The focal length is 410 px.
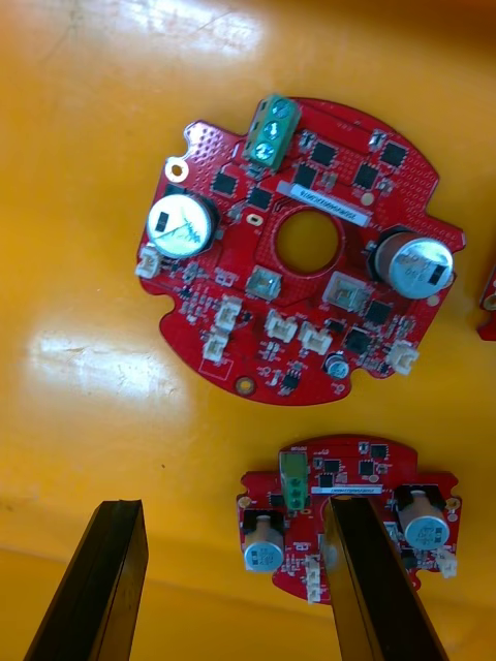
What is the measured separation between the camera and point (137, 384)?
0.512 ft

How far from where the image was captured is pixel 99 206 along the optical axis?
0.410 feet

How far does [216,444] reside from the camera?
0.167 metres

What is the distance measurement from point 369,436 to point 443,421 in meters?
0.028

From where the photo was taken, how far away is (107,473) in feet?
0.594

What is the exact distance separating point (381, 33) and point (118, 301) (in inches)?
4.25

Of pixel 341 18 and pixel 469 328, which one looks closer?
pixel 341 18

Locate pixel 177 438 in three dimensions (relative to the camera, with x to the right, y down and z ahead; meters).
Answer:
(-0.025, 0.049, 0.167)

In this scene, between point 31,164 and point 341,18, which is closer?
point 341,18

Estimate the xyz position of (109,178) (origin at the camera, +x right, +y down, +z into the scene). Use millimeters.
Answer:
(-39, -43, 121)

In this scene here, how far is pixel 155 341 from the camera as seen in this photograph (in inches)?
5.74

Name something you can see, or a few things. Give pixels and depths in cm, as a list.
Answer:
- smaller-looking board [352, 475]: 16.2 cm

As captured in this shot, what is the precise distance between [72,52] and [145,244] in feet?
0.176

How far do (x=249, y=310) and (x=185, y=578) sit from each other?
0.168 metres

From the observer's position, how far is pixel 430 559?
6.75 inches

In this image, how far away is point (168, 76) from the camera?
0.354 ft

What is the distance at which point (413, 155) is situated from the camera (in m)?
0.110

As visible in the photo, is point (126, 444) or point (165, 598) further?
point (165, 598)
